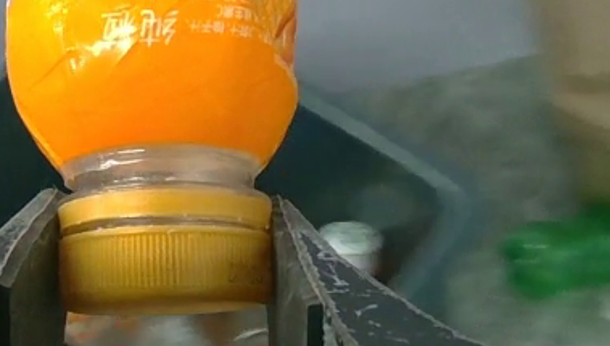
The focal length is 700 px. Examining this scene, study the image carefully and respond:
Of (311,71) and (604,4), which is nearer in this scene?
(604,4)

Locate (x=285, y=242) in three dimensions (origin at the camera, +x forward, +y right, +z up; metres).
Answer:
(0.114, -0.004, -0.011)

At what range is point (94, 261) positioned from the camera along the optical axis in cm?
11.0

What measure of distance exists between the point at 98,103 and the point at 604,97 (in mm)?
441

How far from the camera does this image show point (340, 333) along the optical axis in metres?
0.079

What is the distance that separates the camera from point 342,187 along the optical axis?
0.408m

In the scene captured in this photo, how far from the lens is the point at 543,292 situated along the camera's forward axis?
59.4cm

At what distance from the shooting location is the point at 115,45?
116 mm

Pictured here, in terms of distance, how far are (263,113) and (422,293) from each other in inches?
7.16

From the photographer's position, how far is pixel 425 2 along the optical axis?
27.73 inches

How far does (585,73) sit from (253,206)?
412 millimetres

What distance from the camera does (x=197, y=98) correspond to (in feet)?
0.392

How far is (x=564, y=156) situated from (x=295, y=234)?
62.1cm

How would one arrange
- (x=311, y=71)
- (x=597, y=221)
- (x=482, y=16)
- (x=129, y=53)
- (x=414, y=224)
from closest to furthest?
(x=129, y=53), (x=414, y=224), (x=597, y=221), (x=482, y=16), (x=311, y=71)

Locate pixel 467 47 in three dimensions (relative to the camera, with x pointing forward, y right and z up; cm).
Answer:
(75.6, 16.8, 13.3)

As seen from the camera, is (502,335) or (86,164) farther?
(502,335)

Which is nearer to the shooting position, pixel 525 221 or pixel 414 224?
pixel 414 224

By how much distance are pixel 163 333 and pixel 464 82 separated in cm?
46.1

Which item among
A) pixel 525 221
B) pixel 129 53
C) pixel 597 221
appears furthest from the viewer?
pixel 525 221

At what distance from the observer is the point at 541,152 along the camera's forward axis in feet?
2.289

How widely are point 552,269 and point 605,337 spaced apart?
7.0cm

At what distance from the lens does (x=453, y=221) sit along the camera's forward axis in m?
0.297

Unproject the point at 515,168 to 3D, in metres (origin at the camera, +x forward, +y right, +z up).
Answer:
(0.696, 0.196, 0.006)
